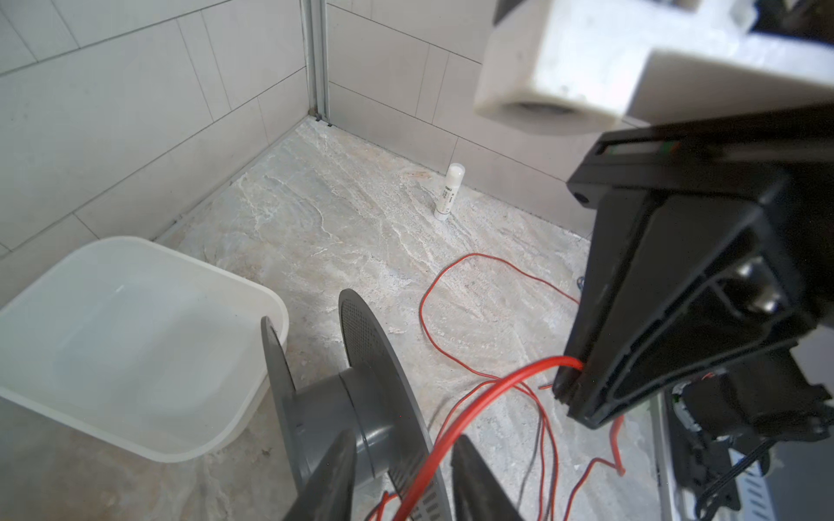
For which would a laser rangefinder at the camera measure a longer light flight time: the white tube or the dark grey perforated plastic spool?
the white tube
Adding atmospheric haze in post, where far objects fade toward gray, which of the white tube or the dark grey perforated plastic spool would fade more toward gray?
the white tube
With scissors working down from the picture's top, which of the dark grey perforated plastic spool or the white tube do they reach first?
the white tube
